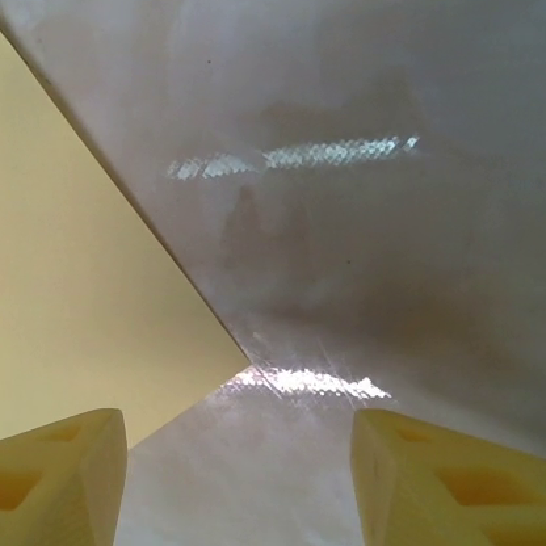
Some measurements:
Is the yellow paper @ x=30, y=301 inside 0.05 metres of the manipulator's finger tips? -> Nope.
